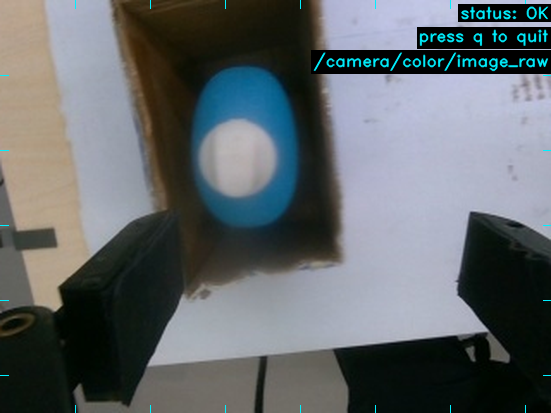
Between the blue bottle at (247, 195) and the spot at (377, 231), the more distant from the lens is the spot at (377, 231).
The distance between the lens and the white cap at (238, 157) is 15.3 cm.
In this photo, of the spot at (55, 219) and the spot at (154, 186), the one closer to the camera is the spot at (154, 186).
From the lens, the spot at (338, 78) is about 33.9 cm away.
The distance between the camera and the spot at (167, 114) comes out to 22.4 cm.
